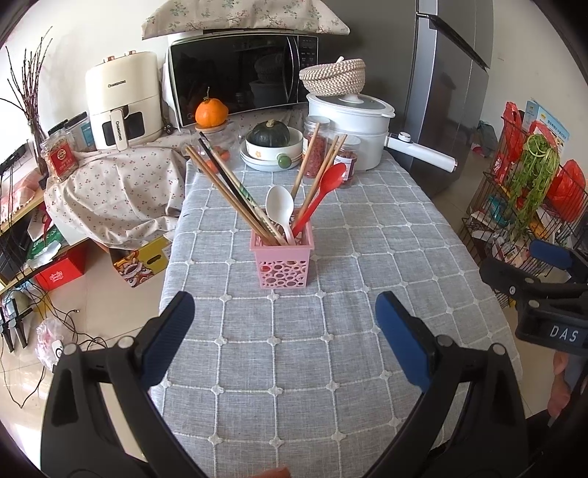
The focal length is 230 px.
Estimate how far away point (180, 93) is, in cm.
45.9
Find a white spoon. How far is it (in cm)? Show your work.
Location: (278, 199)
Endpoints: (267, 216), (291, 215)
Span in pixels = √((291 − 267)² + (216 − 215)²) = 24 px
True span ≈ 3.0 cm
Depth = focal length × true span ÷ span in pixels = 230 × 3.0 ÷ 24 = 28.8 cm
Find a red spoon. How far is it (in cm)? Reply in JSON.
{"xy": [331, 179], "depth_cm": 28.6}
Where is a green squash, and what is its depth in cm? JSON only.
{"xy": [272, 133], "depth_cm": 51.8}
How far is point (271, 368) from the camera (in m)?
0.247
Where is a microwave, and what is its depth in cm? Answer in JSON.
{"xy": [250, 70], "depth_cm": 51.4}
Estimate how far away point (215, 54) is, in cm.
43.2
